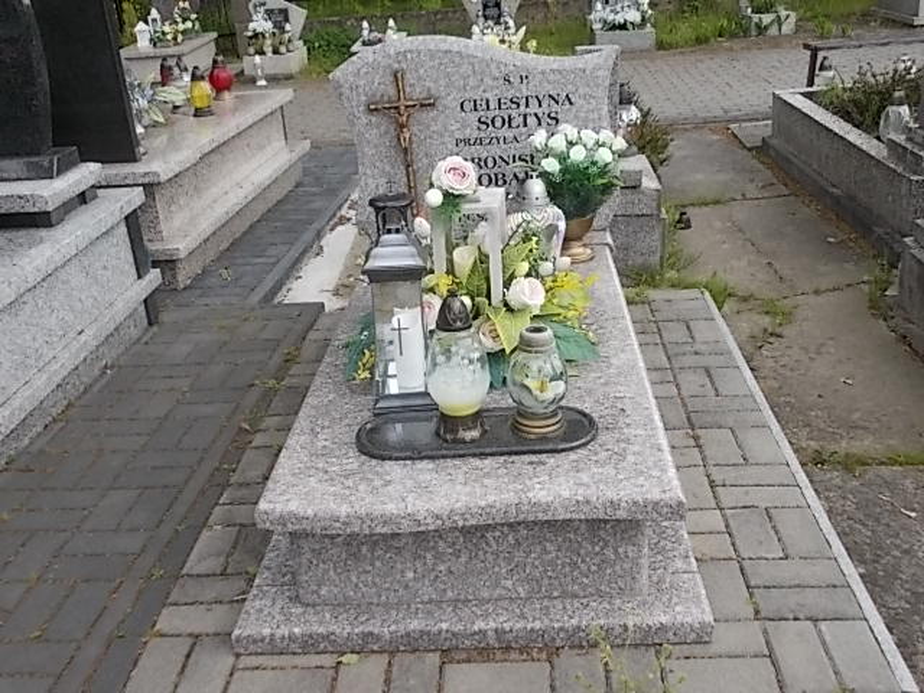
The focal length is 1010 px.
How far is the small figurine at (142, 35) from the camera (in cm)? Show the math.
Opposite edges: (140, 20), (145, 49)
Physical span ~ 29.1 cm
Apparent span = sqrt((145 - 140)**2 + (49 - 20)**2) = 29 px
Depth = focal length * physical span / apparent span = 1010 * 29.1 / 29 = 1013.5 cm
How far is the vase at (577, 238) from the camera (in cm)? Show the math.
Opposite edges: (579, 217), (577, 263)
Physical span ~ 14.6 cm
Apparent span = sqrt((579 - 577)**2 + (263 - 217)**2) = 46 px
Depth = focal length * physical span / apparent span = 1010 * 14.6 / 46 = 320.6 cm
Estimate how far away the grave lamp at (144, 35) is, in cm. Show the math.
Opposite edges: (141, 20), (145, 49)
Physical span ~ 29.4 cm
Apparent span = sqrt((145 - 141)**2 + (49 - 20)**2) = 29 px
Depth = focal length * physical span / apparent span = 1010 * 29.4 / 29 = 1023.9 cm
